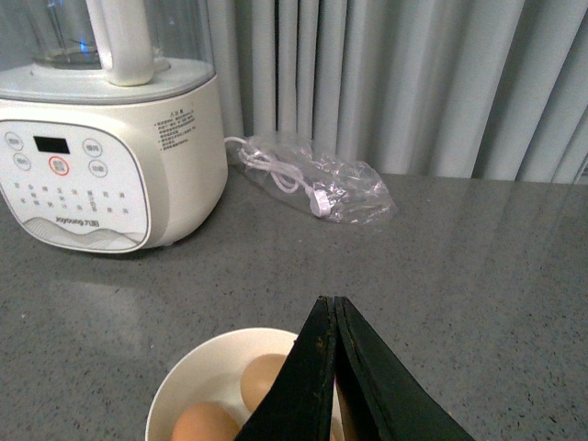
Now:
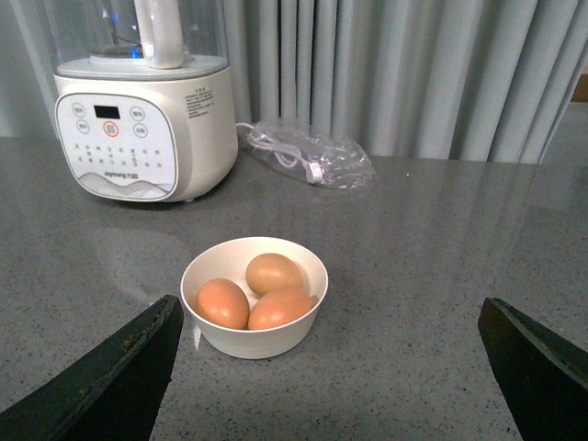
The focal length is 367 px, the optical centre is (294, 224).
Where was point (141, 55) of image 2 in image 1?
[98, 65]
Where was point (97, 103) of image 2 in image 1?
[39, 133]
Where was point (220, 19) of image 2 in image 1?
[204, 14]
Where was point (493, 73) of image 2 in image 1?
[530, 81]
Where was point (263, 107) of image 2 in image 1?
[257, 119]
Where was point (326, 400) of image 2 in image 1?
out of view
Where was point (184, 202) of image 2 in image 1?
[161, 248]
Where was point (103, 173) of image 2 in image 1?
[54, 218]
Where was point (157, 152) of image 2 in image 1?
[122, 194]
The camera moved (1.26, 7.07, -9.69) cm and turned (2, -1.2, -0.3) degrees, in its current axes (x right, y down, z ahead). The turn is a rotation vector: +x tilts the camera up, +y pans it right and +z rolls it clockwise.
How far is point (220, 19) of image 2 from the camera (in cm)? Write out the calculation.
In image 1: (204, 14)
Lens distortion: small
With the camera's turn undone = (204, 14) rotated by (-2, 1.2, 0.3) degrees = (215, 31)
Shift in y = 31 - 19 = 12 px
Pixels from centre = 31 - 224 = -193 px
Depth = (focal length · move down - pixels from centre · move ahead) / shift = (367 · 7.07 - (-193) · (-9.69)) / 12 = (2594.69 - 1870.17) / 12 = 724.52 / 12 = 60.4 cm
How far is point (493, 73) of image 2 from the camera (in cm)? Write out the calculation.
In image 1: (530, 81)
Lens distortion: small
With the camera's turn undone = (530, 81) rotated by (-2, 1.2, 0.3) degrees = (539, 95)
Shift in x = 539 - 493 = 46 px
Pixels from centre = 539 - 294 = 245 px
Depth = (focal length · move right - pixels from centre · move ahead) / shift = (367 · 1.26 - 245 · (-9.69)) / 46 = (462.42 - (-2374.05)) / 46 = 2836.47 / 46 = 61.7 cm
